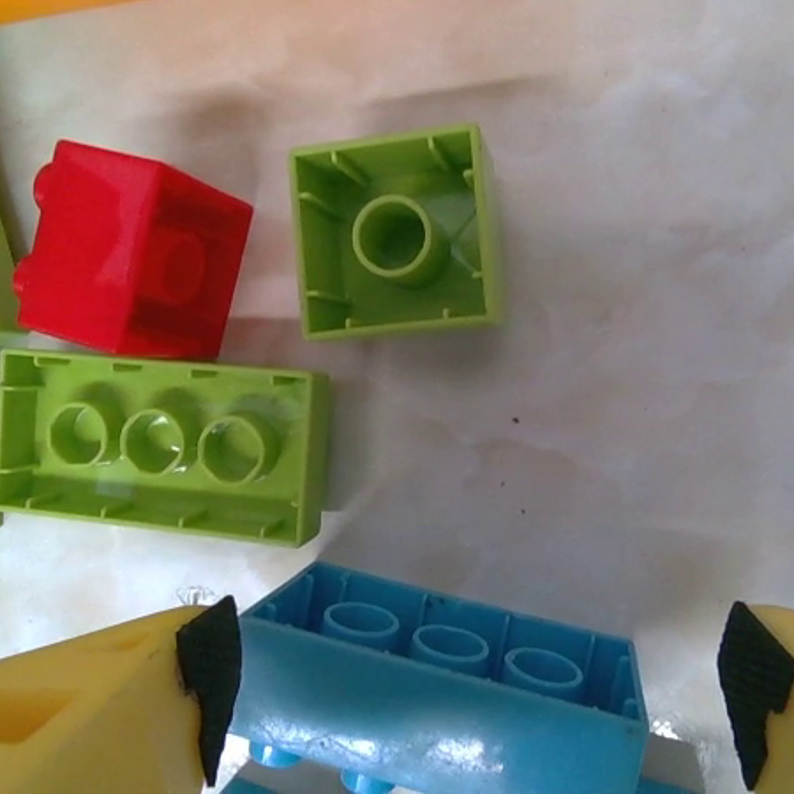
Input: Between the red lego at pixel x=129, y=269 and the green lego at pixel x=168, y=445, which is nearer the lens?
Output: the red lego
Input: To grasp the red lego at pixel x=129, y=269, what opening width is needed?
Output: approx. 1.4 inches
Input: From the green lego at pixel x=168, y=445, how far is the red lego at pixel x=129, y=269?
Output: approx. 1.5 inches
